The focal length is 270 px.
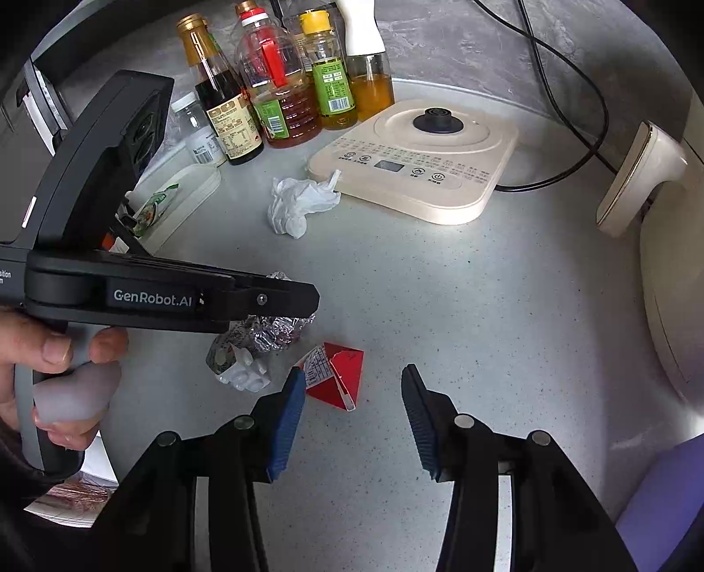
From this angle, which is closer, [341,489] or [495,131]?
[341,489]

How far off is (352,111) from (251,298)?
328 millimetres

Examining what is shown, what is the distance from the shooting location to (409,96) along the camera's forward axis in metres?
0.304

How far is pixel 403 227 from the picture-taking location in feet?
0.678

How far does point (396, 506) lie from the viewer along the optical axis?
0.366ft

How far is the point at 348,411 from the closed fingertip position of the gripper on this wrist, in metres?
0.030

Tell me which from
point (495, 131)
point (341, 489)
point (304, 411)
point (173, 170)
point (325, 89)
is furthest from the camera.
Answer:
point (173, 170)

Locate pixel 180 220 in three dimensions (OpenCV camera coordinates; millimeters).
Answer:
(-214, -102, 278)

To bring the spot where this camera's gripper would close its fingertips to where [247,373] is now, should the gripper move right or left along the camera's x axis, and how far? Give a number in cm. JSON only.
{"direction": "left", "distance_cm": 5.9}

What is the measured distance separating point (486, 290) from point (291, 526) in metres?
0.192

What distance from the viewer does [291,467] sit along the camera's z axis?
0.132 meters

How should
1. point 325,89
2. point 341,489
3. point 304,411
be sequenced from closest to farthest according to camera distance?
point 341,489
point 304,411
point 325,89

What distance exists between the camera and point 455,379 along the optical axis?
5.58 inches

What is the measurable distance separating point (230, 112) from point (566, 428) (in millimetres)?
453

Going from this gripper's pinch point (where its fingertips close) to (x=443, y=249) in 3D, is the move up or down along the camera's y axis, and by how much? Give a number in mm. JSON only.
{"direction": "up", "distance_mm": 75}

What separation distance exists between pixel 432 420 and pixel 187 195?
0.367 metres

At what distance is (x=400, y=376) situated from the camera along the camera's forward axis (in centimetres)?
14.9

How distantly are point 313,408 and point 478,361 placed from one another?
0.329ft

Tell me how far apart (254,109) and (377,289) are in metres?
0.327

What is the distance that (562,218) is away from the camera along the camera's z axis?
182mm

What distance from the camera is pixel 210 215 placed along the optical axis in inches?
10.79

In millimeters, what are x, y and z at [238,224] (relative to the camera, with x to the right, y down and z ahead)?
(-116, -79, 252)

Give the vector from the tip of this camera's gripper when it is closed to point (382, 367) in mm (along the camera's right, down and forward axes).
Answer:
(16, 2, 25)

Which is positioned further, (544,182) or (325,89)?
(325,89)

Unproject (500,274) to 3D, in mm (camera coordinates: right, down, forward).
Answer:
(105, -19, 169)

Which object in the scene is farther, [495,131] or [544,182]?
[495,131]

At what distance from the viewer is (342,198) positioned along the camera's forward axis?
0.779ft
